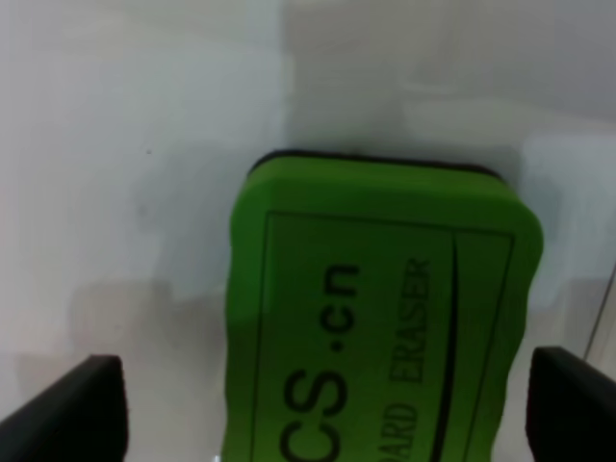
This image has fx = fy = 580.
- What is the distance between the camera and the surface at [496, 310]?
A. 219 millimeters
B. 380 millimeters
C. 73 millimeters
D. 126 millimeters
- D. 126 millimeters
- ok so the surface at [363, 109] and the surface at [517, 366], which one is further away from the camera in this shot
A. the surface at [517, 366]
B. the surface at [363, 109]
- A. the surface at [517, 366]
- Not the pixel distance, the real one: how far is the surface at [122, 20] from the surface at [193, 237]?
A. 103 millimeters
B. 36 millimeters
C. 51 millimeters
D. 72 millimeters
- C. 51 millimeters
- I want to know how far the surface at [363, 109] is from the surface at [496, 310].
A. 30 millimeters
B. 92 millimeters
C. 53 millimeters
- C. 53 millimeters
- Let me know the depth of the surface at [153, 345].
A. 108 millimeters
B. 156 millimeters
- B. 156 millimeters
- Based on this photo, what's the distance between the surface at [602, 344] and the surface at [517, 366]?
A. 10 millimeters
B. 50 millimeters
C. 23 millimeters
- C. 23 millimeters
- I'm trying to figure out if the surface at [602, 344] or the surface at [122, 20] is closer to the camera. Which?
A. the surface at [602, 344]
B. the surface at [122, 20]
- B. the surface at [122, 20]
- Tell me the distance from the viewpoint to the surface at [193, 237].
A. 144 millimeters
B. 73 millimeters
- A. 144 millimeters
